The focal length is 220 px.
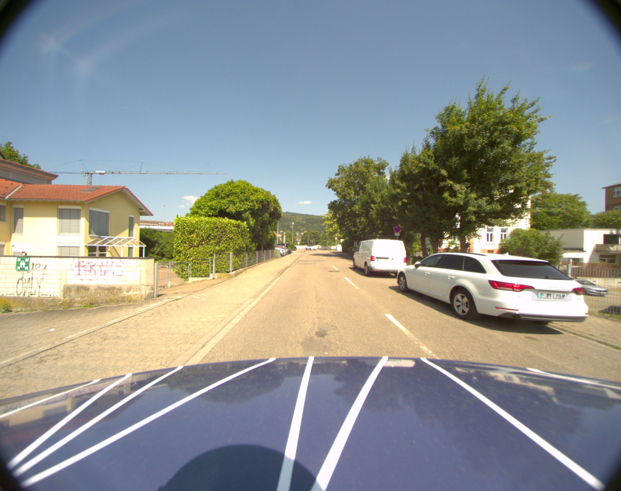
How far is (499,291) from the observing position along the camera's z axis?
4002 millimetres

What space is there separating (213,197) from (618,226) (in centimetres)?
5942

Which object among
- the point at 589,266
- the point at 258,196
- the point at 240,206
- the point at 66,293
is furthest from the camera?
the point at 589,266

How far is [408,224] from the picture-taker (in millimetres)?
13868

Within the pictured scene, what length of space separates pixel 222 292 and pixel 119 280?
2.84 meters

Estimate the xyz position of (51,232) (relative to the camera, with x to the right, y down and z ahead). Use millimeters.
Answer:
(-22076, -1290, 18519)

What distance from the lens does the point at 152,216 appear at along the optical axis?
25.2m

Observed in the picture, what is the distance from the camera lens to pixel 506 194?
9511mm

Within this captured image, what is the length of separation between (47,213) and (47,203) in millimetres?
876

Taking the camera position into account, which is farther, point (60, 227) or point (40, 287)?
point (60, 227)

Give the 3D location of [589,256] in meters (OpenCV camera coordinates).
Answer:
(36.78, 1.08, 28.84)

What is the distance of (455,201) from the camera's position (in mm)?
10376

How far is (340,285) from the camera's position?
1052 cm

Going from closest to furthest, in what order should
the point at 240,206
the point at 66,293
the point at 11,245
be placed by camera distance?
1. the point at 66,293
2. the point at 240,206
3. the point at 11,245

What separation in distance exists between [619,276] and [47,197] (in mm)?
60254

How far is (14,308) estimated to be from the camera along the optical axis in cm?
593

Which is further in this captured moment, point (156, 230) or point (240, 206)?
point (156, 230)

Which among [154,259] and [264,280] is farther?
[154,259]

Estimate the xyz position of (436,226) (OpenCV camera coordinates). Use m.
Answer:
(6.58, -1.14, 11.54)

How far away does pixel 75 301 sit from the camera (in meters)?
5.91

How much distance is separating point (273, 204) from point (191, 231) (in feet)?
29.3

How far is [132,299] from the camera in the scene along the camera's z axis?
590 cm

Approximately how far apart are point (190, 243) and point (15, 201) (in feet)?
65.2
